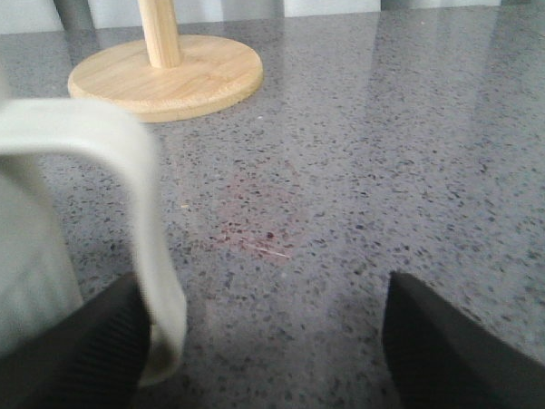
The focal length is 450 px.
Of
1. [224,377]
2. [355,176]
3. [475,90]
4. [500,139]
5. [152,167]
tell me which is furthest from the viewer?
[475,90]

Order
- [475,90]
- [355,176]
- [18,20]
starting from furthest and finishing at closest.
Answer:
[18,20], [475,90], [355,176]

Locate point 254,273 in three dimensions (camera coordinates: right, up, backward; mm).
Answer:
(-7, -25, -165)

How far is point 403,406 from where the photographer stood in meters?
0.124

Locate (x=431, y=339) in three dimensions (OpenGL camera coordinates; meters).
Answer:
(0.032, -0.027, -0.091)

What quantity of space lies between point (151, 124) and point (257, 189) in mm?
96

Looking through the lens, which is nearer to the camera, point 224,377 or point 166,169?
point 224,377

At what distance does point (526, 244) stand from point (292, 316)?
9.6 cm

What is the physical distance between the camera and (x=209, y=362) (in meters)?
0.137

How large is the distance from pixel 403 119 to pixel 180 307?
0.187 m

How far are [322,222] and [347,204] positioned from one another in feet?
0.055

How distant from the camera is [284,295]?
0.157 meters

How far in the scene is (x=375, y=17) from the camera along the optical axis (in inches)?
16.72

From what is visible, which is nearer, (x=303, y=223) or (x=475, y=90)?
(x=303, y=223)

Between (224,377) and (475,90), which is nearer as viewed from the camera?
(224,377)

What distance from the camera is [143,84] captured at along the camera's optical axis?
283 millimetres

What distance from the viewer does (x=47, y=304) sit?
0.105 m

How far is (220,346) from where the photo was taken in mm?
141

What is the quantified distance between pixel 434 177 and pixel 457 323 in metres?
0.135

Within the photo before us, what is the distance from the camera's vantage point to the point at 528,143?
0.233 metres

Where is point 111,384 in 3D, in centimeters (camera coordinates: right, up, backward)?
(-3.3, -3.7, -9.2)

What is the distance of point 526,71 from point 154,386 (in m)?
0.309

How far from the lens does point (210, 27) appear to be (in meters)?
0.422
